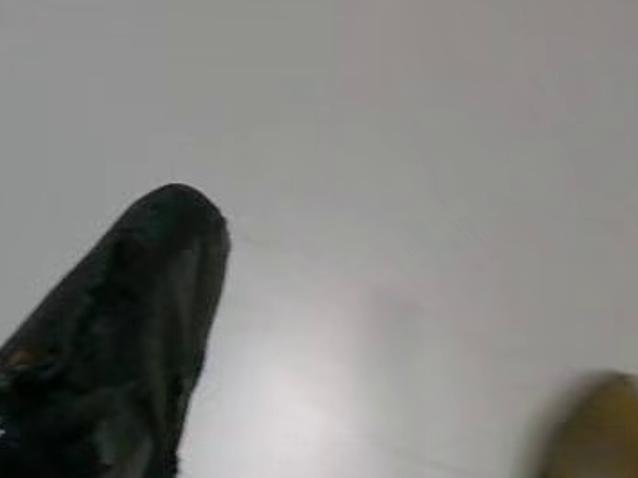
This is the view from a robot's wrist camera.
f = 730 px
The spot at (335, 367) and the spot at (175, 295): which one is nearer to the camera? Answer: spot at (175, 295)
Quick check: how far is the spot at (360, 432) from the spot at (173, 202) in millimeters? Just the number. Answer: 139
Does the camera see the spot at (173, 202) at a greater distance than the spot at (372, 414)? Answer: No.
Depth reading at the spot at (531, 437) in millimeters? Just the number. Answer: 216
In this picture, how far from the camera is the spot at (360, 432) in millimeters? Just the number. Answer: 213
